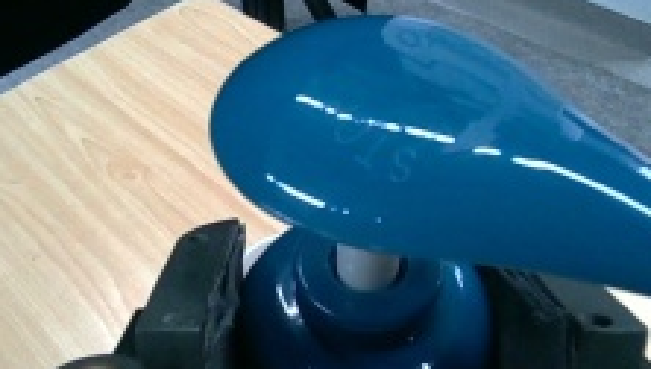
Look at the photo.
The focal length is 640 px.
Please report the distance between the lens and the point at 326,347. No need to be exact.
The point at 326,347 has a depth from the camera of 8 cm.
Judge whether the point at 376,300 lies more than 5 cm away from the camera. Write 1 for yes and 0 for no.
1
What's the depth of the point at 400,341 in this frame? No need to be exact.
From where the picture was taken, the point at 400,341 is about 8 cm away.
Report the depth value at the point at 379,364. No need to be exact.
The distance between the lens and the point at 379,364 is 8 cm.
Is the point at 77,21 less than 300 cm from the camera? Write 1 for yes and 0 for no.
1
